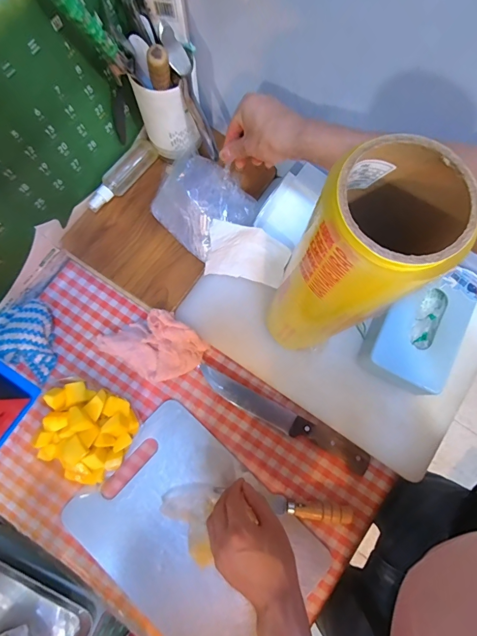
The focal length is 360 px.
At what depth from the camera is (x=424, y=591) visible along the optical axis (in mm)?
376

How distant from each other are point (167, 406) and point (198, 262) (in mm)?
231

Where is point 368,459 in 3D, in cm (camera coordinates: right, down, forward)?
(19.2, 20.9, 53.2)

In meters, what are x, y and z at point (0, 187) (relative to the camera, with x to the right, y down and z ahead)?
(-0.298, -0.164, 0.450)

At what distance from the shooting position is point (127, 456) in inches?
21.21

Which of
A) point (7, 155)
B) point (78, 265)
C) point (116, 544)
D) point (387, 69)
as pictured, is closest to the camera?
point (387, 69)

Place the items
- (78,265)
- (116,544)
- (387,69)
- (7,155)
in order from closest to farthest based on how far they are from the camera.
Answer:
(387,69), (7,155), (116,544), (78,265)

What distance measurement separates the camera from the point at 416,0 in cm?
31.2

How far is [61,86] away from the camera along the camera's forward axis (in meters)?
0.447

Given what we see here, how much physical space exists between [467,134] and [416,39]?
0.109 metres

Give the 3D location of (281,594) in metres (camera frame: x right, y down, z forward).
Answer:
(0.044, 0.287, 0.373)

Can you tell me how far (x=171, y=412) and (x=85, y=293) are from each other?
24.4 centimetres

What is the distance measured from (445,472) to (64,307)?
1.407 m

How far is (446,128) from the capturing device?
0.389 meters

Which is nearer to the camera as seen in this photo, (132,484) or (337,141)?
(337,141)

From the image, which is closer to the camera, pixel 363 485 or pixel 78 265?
pixel 363 485

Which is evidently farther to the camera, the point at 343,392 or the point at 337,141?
the point at 343,392

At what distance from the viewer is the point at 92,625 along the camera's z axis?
536mm

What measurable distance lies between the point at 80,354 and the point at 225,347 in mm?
233

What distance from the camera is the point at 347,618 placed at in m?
0.584

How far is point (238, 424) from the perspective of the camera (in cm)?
55.7

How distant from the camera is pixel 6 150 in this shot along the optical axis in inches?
17.01

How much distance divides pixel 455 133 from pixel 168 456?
55.6 centimetres
